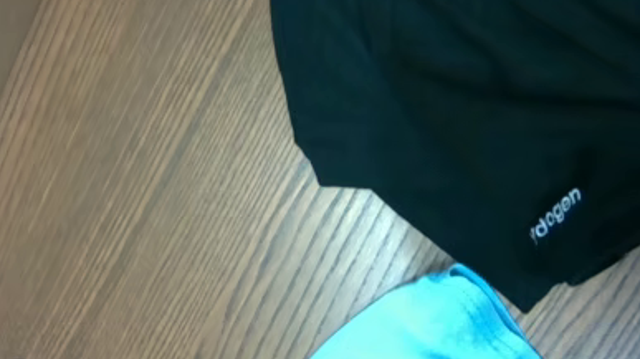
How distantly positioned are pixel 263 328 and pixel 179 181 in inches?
4.60

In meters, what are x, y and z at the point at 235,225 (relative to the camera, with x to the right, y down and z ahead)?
(-0.057, 0.031, 0.359)

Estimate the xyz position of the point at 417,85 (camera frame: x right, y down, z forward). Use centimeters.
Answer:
(5.5, -5.4, 31.2)

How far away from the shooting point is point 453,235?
0.315m

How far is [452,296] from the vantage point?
316mm

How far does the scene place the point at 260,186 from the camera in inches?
13.97

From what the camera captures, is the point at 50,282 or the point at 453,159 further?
the point at 50,282

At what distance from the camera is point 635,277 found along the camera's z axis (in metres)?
0.292

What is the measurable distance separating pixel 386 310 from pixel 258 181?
0.381 ft

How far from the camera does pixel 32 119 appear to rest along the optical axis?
1.353 feet

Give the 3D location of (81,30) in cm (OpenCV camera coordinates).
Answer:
(-18.2, -11.3, 40.2)

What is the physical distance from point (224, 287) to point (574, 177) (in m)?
0.223

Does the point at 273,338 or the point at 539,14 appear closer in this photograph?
the point at 539,14

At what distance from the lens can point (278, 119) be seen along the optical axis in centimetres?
35.3

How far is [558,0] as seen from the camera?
300 millimetres

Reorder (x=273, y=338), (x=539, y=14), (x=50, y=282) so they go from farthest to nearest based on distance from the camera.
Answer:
(x=50, y=282) → (x=273, y=338) → (x=539, y=14)

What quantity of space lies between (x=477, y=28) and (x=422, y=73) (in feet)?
0.124

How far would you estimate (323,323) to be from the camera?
0.339 metres

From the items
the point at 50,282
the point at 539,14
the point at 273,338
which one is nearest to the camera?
the point at 539,14

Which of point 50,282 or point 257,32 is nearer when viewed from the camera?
point 257,32

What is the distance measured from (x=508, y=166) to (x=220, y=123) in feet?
0.610

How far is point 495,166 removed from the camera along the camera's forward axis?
0.972ft

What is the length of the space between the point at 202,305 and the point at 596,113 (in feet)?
0.869
